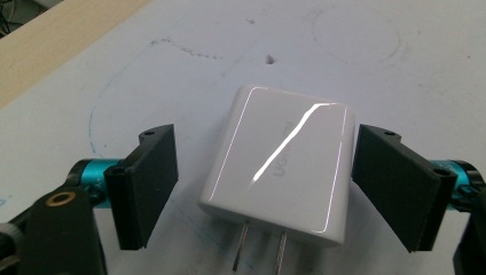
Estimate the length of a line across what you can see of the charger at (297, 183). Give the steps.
True size: about 4.4 cm
Endpoints: (209, 174), (347, 189)
Apparent size = sqrt((347 - 209)^2 + (189 - 174)^2) = 139 px
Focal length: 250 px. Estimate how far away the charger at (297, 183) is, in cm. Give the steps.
Distance = focal length * true size / apparent size = 250 * 4.4 / 139 = 7.9 cm
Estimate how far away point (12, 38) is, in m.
0.17
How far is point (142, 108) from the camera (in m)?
0.12
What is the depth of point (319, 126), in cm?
8.6
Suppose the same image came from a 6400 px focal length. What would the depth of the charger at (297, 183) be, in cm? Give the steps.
Distance = focal length * true size / apparent size = 6400 * 4.4 / 139 = 202.6 cm
